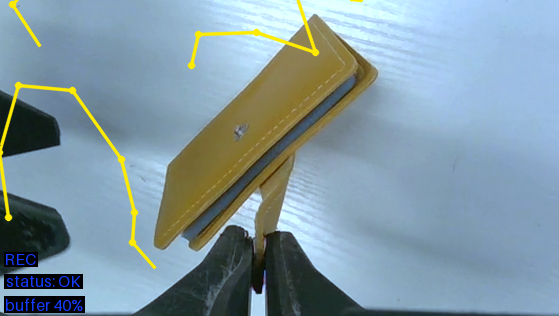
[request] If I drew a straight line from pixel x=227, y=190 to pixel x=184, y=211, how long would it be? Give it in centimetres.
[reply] ~2.0 centimeters
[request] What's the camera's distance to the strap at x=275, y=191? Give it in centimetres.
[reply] ~16.0 centimeters
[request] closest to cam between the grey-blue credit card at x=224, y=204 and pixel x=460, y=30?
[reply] the grey-blue credit card at x=224, y=204
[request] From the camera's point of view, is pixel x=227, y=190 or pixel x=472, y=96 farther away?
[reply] pixel x=472, y=96
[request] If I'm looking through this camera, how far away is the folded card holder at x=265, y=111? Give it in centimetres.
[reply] ~17.4 centimeters
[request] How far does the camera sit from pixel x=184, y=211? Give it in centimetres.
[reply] ~17.0 centimeters
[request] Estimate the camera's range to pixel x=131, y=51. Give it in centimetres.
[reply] ~24.8 centimeters
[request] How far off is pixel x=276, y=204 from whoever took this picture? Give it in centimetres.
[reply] ~16.0 centimeters
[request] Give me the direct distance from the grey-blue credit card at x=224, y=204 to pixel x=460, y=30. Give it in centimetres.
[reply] ~13.4 centimeters
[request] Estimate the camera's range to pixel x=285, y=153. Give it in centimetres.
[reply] ~16.1 centimeters
